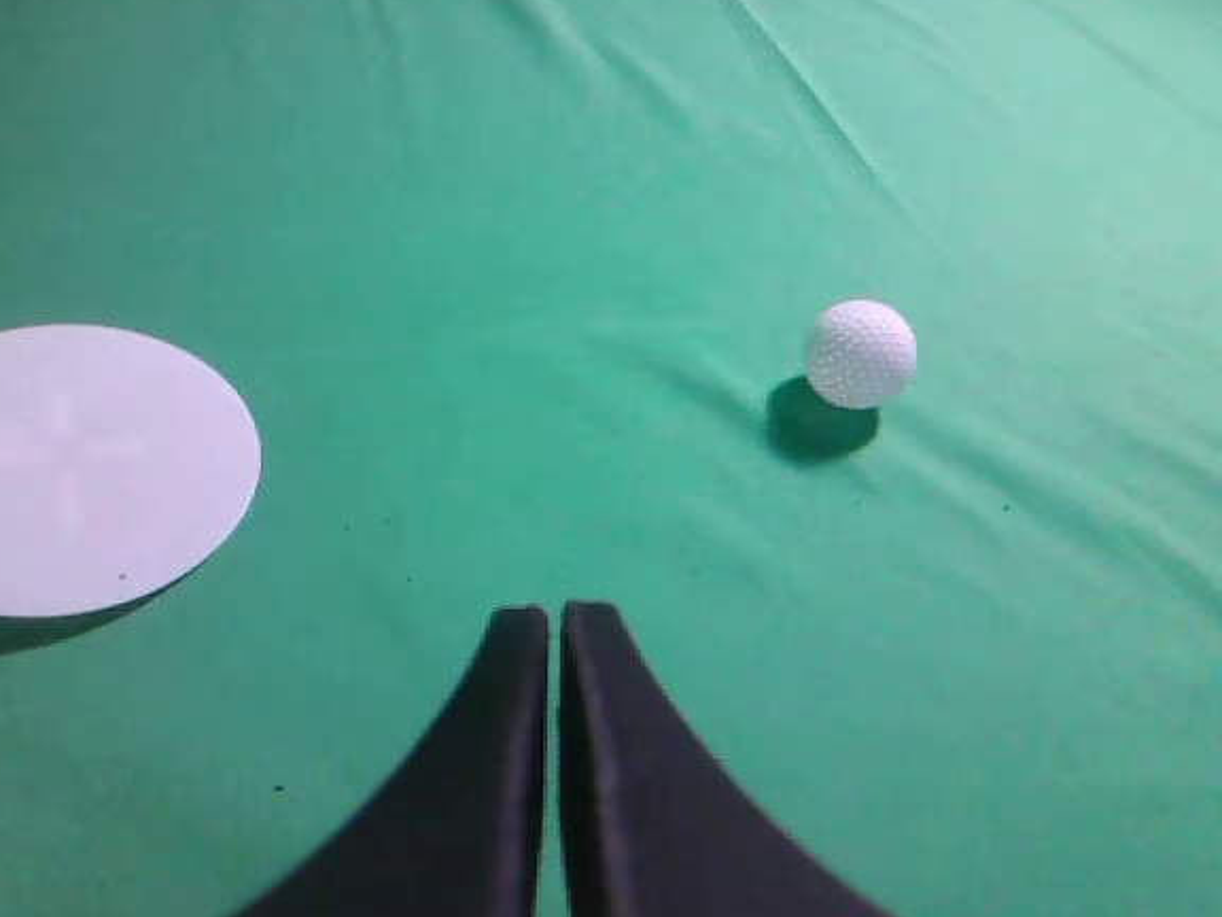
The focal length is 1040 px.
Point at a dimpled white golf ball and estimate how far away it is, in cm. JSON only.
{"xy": [862, 349], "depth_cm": 36.7}
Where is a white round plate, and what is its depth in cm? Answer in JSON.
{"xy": [60, 468], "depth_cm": 32.8}
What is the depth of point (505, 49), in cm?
57.7
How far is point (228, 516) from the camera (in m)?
0.327
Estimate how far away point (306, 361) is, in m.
0.384
